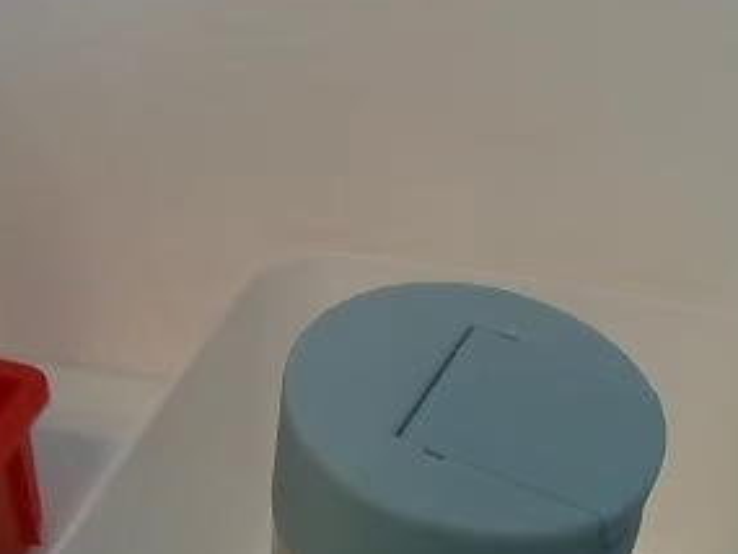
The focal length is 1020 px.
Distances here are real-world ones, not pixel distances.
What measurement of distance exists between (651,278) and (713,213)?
3.7 cm

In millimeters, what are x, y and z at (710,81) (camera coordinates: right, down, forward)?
(125, -72, 373)

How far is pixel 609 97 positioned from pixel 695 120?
33 millimetres

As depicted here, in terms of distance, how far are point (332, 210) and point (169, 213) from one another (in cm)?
7.3

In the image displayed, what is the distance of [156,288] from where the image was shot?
0.469 metres

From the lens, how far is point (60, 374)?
50.0 centimetres

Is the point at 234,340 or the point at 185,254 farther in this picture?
the point at 185,254

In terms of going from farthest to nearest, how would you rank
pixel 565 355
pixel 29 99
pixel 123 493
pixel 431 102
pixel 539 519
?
pixel 29 99 → pixel 431 102 → pixel 123 493 → pixel 565 355 → pixel 539 519

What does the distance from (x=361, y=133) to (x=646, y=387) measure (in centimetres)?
30.1

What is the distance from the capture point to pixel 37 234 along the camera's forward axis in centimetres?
46.5

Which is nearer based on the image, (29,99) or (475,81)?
(475,81)

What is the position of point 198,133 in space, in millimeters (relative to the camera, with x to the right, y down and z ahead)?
(-70, -59, 423)

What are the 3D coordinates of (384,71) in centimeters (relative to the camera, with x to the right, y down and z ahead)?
(0.6, -7.9, 39.5)

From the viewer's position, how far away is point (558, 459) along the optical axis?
107 millimetres

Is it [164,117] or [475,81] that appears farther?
[164,117]

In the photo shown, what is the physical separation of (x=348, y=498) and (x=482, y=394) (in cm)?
2.1

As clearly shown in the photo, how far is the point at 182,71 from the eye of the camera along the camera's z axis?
0.411 m

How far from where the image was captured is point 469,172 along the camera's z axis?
0.410 m

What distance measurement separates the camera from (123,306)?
1.569ft

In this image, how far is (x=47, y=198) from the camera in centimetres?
45.4

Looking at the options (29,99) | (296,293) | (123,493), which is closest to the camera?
(123,493)

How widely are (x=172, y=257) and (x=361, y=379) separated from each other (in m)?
0.355

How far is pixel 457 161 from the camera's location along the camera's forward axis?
0.409 meters
